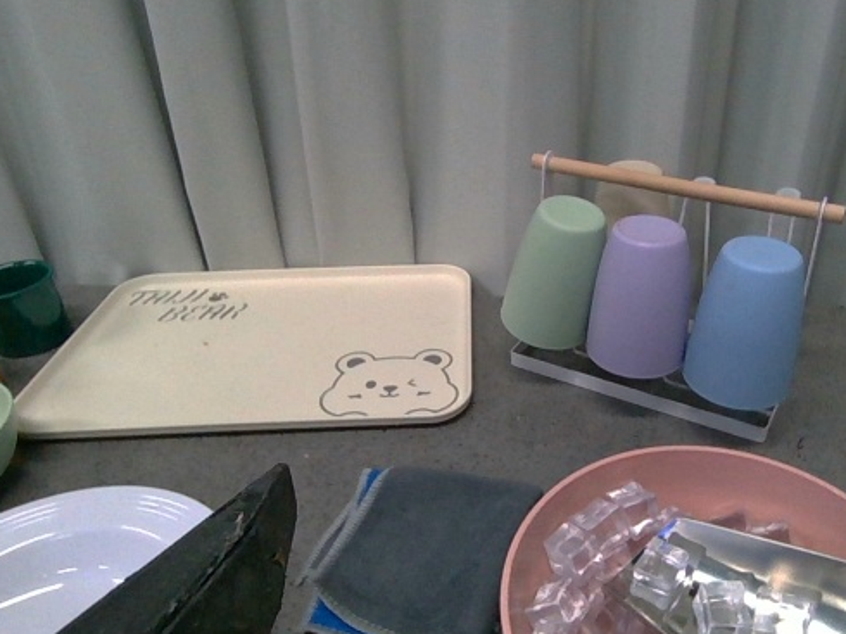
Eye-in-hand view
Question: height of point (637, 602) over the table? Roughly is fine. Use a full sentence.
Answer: Point (637, 602) is 3 in above the table.

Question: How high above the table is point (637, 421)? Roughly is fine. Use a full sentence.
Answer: Relative to the table, the height of point (637, 421) is 0 in.

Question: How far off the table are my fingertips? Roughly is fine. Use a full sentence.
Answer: To bring its tips level with the table, the hand must descend 11 in.

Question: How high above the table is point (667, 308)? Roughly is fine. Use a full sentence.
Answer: Measured up from the table, point (667, 308) is at 4 in.

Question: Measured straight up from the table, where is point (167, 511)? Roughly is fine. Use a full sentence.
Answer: Point (167, 511) is 1 in above the table.

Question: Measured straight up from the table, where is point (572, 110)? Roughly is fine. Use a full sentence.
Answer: Point (572, 110) is 8 in above the table.

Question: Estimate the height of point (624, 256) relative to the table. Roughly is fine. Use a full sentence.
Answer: Point (624, 256) is 6 in above the table.

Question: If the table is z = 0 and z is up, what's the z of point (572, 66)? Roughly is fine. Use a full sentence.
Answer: Relative to the table, the height of point (572, 66) is 9 in.

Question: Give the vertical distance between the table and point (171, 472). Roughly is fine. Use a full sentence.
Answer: Relative to the table, the height of point (171, 472) is 0 in.

